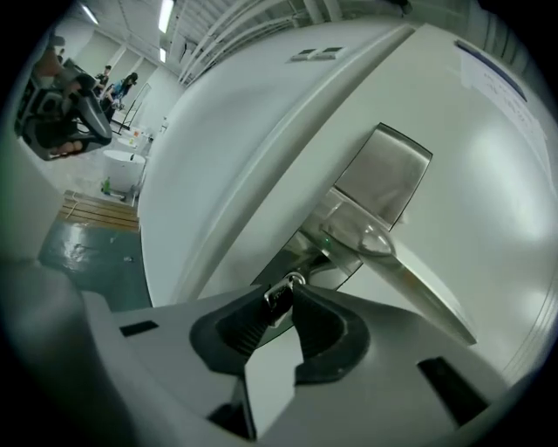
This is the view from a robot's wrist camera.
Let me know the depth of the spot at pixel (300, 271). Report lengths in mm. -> 135
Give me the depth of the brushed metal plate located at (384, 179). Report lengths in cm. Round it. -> 11
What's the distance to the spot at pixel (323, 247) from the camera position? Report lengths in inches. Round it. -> 5
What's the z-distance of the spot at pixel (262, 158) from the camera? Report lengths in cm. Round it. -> 22
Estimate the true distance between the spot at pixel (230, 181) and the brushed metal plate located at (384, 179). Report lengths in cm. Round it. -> 28
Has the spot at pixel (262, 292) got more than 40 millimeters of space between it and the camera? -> yes
